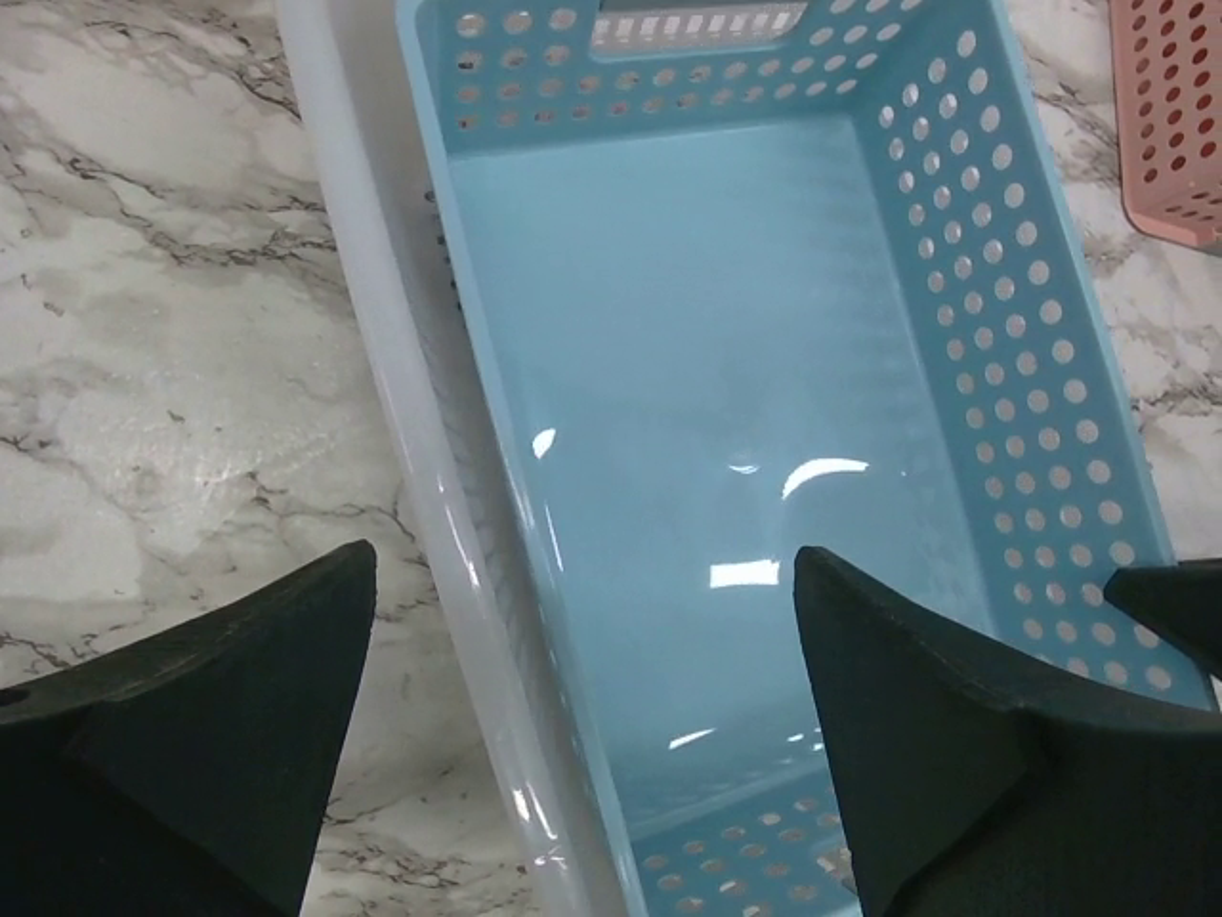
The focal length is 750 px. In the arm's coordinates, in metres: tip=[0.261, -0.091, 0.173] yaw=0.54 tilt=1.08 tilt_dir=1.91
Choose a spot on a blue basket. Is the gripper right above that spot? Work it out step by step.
Blue basket: at (774, 285)
Going straight down, the gripper lands at: (510, 571)
Offset right in the image ≈ 0.126 m
Offset up in the image ≈ 0.127 m
Image right, in the arm's axes = (cos(yaw), sin(yaw)) = (cos(0.54), sin(0.54)) = (0.858, 0.514)
Image up, in the arm's axes = (-sin(yaw), cos(yaw)) = (-0.514, 0.858)
Move = offset right × image right + offset up × image up = 0.126 × (0.858, 0.514) + 0.127 × (-0.514, 0.858) = (0.043, 0.174) m
Target = tip + move = (0.261, -0.091) + (0.043, 0.174) = (0.304, 0.083) m
Distance to move = √(0.043² + 0.174²) = 0.179 m
Lined up (within 0.02 m)? 0.179 ≥ 0.02, so no
